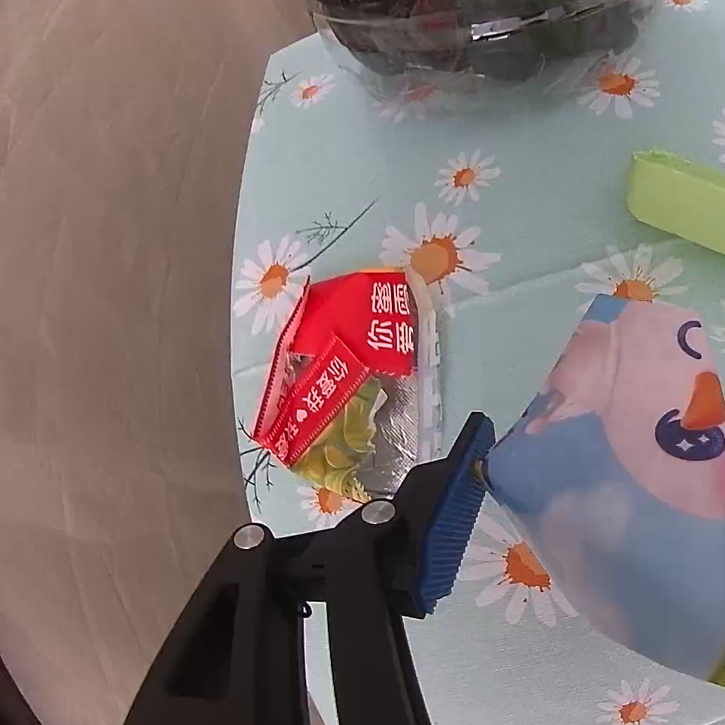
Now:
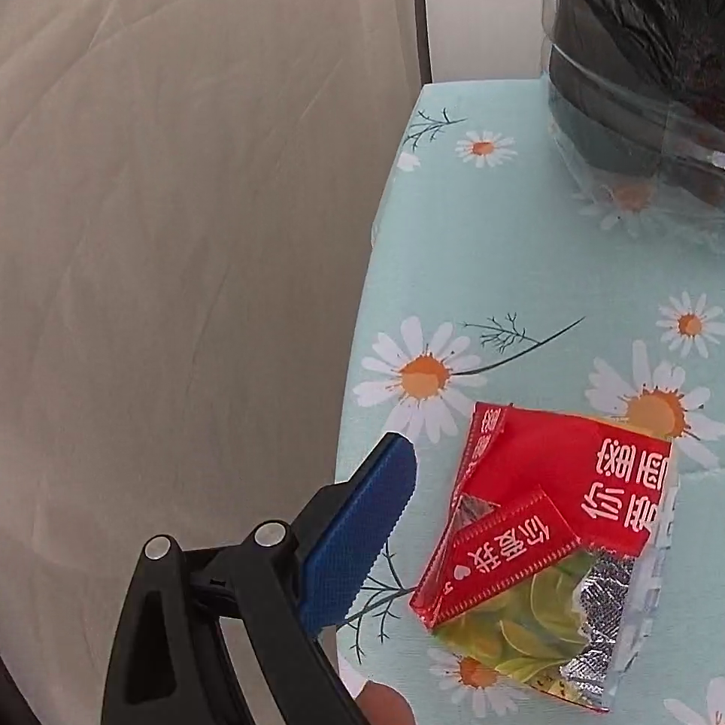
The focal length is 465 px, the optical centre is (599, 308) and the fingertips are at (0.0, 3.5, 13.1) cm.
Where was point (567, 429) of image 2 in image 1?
[351, 285]
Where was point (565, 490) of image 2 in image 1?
[353, 332]
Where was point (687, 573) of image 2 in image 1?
[469, 388]
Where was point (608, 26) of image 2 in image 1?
out of view
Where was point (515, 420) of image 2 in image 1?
[321, 290]
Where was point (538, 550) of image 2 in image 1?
[343, 385]
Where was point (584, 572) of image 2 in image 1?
[375, 396]
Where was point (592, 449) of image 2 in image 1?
[367, 294]
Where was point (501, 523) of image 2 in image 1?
[317, 369]
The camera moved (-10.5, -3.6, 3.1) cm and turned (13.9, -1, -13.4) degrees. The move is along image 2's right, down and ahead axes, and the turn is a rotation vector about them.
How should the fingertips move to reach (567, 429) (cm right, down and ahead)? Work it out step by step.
Same point in image 1: (351, 285)
Lens distortion: too large to triangulate
Depth ≈ 17.2 cm
Right of the camera = (x − centre x) × depth / focal length = (567 − 599) × 17.2 / 465 = -1.2 cm
Down from the camera = (y − centre y) × depth / focal length = (429 − 308) × 17.2 / 465 = 4.5 cm
From the fingertips = (right, down, depth) − fingertips = (-1.2, 4.5, 17.2) − (0.0, 3.5, 13.1) = (-1.2, 1.0, 4.1) cm
Between the fingers? no
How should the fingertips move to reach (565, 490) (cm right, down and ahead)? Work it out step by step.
Same point in image 1: (353, 332)
Lens distortion: too large to triangulate
Depth ≈ 16.3 cm
Right of the camera ≈ -1.3 cm
Down from the camera ≈ 6.8 cm
From the fingertips = (right, down, depth) − fingertips = (-1.3, 6.8, 16.3) − (0.0, 3.5, 13.1) = (-1.3, 3.3, 3.2) cm
Between the fingers? no
